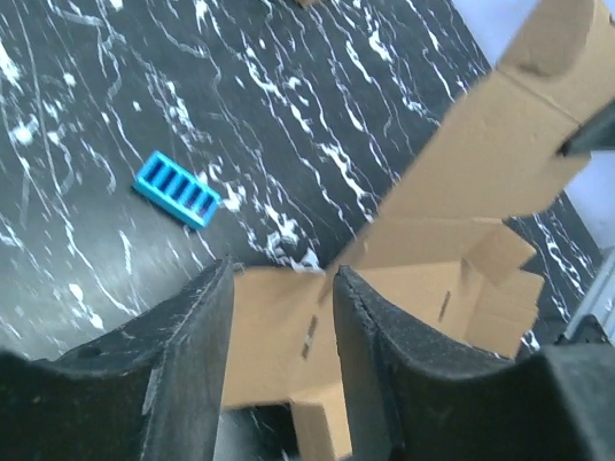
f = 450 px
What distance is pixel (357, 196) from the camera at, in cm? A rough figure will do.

about 44 centimeters

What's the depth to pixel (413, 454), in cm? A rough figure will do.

about 6 centimeters

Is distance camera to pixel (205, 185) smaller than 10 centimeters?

no

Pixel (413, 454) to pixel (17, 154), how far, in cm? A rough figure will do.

about 30 centimeters

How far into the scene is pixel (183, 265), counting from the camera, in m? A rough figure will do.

about 0.32 meters

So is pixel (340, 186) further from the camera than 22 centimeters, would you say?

yes

